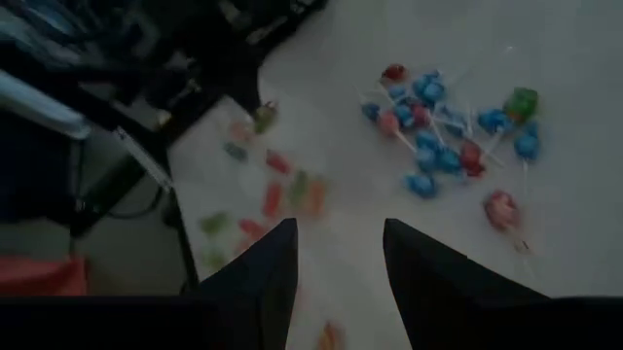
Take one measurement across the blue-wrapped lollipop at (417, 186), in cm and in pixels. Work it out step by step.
Actual size ≈ 2.9 cm
Edge pixels: (407, 186), (436, 186)
Size in pixels = 436 - 407 = 29 px
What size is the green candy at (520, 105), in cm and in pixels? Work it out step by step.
Actual size ≈ 3.4 cm
Edge pixels: (513, 118), (532, 89)
Size in pixels = √((532 - 513)² + (118 - 89)²) = 35 px
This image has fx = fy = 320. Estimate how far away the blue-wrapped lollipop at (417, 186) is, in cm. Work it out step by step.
Distance from the camera = focal length · actual size / size in pixels = 320 · 2.9 / 29 = 32.0 cm
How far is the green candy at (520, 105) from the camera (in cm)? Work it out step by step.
Distance from the camera = focal length · actual size / size in pixels = 320 · 3.4 / 35 = 31.1 cm
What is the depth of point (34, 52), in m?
0.49
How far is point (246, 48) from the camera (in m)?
0.35
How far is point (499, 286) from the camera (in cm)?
6.2
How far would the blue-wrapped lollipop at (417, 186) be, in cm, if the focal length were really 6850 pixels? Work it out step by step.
Distance from the camera = focal length · actual size / size in pixels = 6850 · 2.9 / 29 = 685.0 cm
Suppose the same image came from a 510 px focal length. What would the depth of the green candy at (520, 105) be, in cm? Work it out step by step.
Distance from the camera = focal length · actual size / size in pixels = 510 · 3.4 / 35 = 49.5 cm
